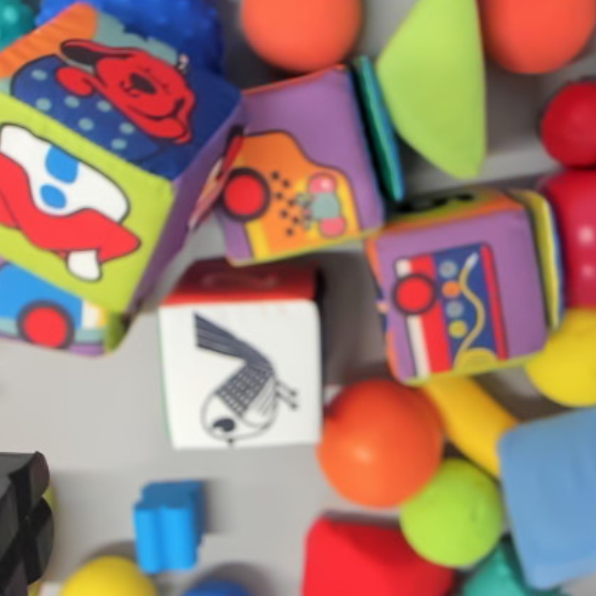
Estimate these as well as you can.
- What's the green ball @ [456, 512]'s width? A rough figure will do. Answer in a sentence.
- Side to side, the width of the green ball @ [456, 512] is about 59 mm.
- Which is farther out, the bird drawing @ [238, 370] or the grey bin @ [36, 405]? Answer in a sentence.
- Between the bird drawing @ [238, 370] and the grey bin @ [36, 405], the one lying at greater depth is the grey bin.
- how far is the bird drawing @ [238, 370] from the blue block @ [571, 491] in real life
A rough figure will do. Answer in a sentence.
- The distance separating the blue block @ [571, 491] and the bird drawing @ [238, 370] is roughly 187 mm.
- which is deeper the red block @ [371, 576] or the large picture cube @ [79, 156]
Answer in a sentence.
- Seen from the camera, of the red block @ [371, 576] and the large picture cube @ [79, 156] the further one is the red block.
